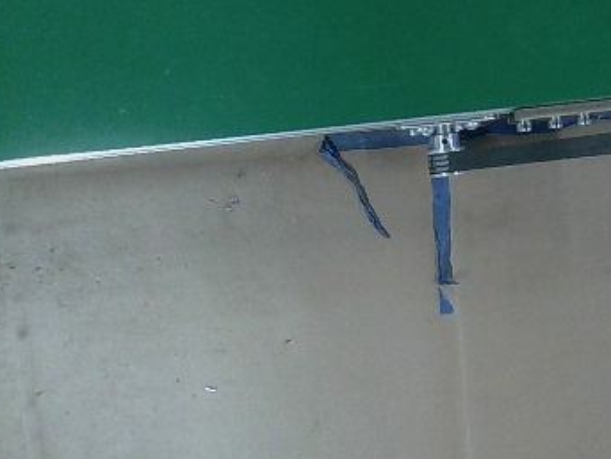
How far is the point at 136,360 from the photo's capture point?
19.08 inches

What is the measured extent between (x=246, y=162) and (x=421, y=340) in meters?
0.14

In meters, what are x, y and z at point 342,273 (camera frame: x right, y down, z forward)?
(0.021, 0.025, 0.468)

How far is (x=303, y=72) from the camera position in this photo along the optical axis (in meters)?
0.40

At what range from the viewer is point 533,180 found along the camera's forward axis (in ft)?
1.49

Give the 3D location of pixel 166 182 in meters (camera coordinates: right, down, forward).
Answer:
(-0.077, -0.026, 0.477)

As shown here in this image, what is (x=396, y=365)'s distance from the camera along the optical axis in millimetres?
467

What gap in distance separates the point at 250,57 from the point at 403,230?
13.0cm

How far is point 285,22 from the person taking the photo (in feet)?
1.30

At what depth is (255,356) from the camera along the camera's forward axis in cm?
47.7

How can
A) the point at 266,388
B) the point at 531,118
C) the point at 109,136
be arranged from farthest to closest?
the point at 266,388
the point at 109,136
the point at 531,118

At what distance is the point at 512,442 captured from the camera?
461 millimetres

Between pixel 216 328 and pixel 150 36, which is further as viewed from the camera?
pixel 216 328

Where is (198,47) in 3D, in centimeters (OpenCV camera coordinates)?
(-4.9, -8.5, 40.2)

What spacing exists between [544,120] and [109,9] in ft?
0.69

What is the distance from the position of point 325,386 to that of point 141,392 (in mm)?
105

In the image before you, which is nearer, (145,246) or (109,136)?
(109,136)

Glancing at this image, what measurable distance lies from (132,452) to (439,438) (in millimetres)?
177

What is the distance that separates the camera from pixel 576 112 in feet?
1.24

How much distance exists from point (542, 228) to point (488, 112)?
0.10 m

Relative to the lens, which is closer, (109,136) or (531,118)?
(531,118)

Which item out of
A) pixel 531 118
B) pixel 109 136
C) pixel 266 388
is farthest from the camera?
pixel 266 388

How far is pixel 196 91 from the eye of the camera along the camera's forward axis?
0.40 m
